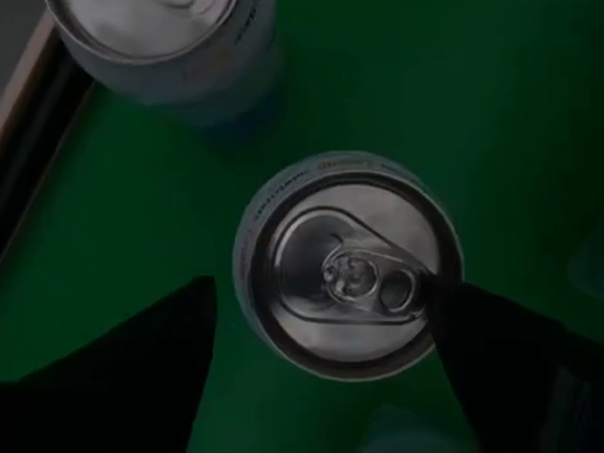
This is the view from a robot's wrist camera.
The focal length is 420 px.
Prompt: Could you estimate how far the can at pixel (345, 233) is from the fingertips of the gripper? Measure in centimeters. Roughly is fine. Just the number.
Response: 2

